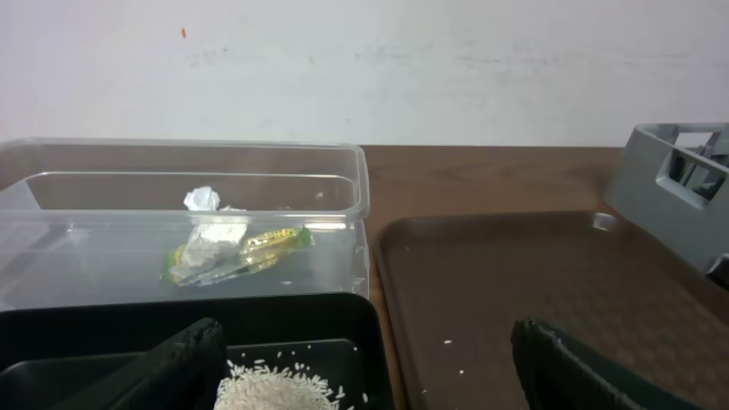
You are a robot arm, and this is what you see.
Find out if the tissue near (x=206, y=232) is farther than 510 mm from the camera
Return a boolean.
false
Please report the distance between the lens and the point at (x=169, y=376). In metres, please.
~0.073 m
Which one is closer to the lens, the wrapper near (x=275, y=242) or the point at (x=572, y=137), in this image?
the wrapper near (x=275, y=242)
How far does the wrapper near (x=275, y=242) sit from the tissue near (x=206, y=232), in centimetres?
~5.1 cm
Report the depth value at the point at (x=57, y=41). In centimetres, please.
~47.3 cm
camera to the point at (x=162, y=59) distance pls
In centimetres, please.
~49.7 cm
